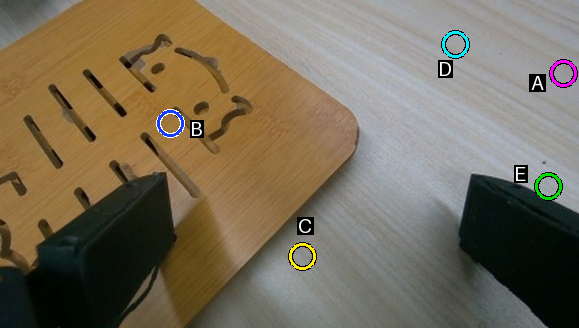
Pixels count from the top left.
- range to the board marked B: 10.0 cm
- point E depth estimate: 9.9 cm
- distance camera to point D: 12.6 cm
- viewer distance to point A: 11.5 cm
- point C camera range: 9.9 cm
